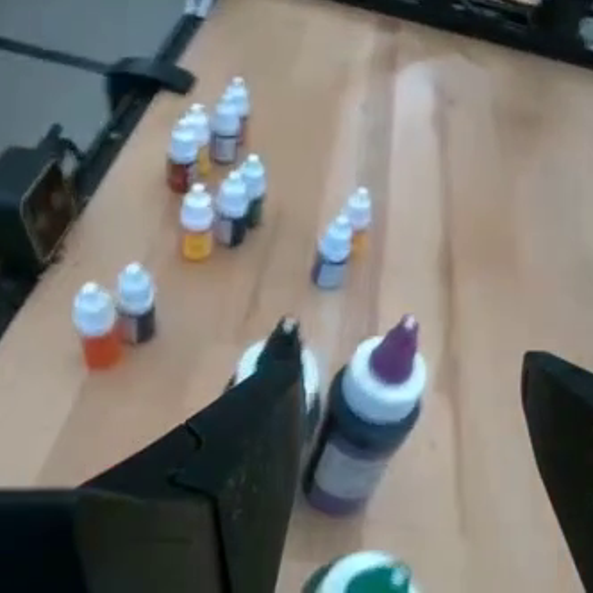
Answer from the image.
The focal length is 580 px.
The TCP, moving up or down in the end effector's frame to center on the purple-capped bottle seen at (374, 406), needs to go 2.2in down.
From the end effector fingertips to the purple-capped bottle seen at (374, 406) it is 3.6in.
